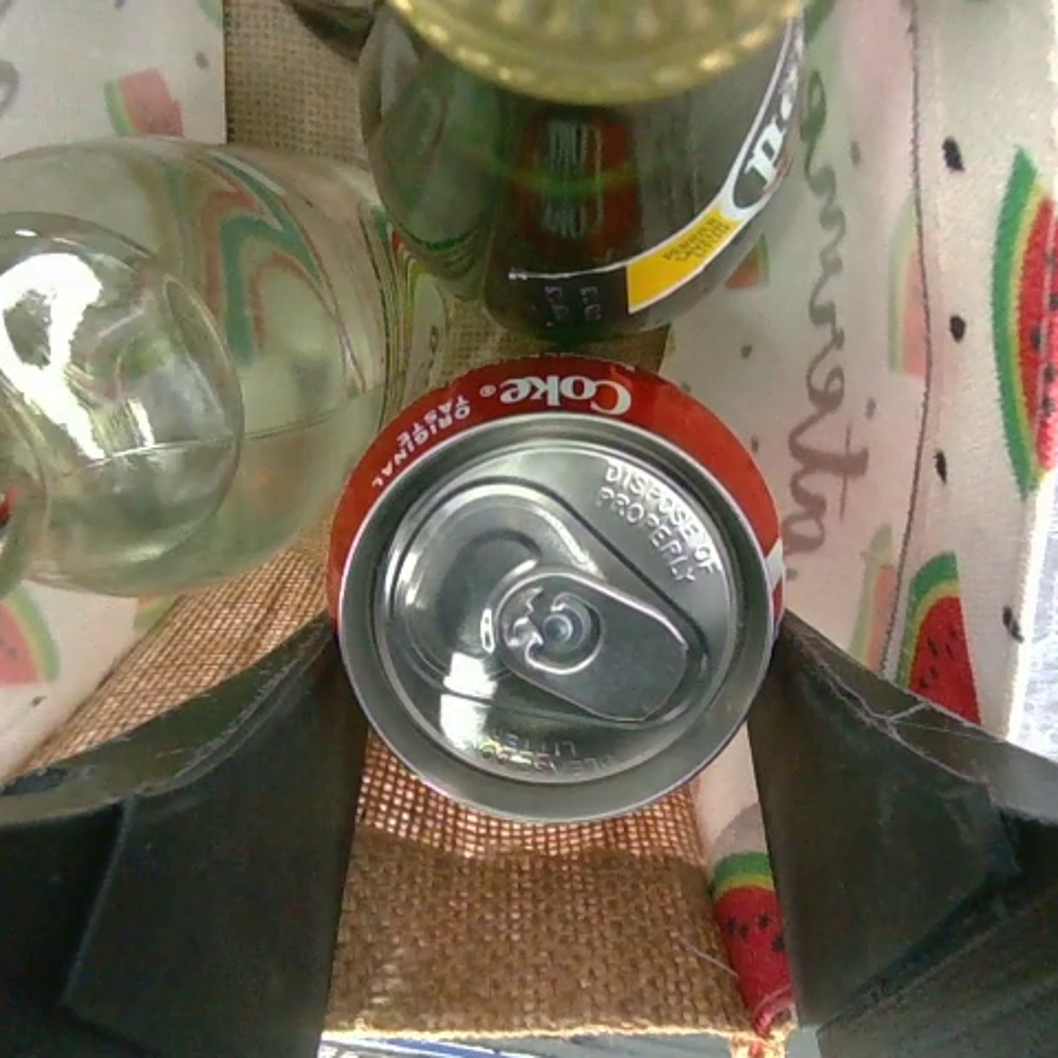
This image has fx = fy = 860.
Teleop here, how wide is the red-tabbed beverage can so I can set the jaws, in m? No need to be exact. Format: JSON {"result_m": 0.06}
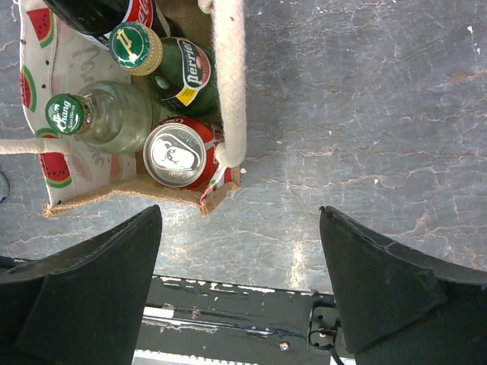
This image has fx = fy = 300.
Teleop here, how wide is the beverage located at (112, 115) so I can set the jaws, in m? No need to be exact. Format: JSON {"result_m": 0.08}
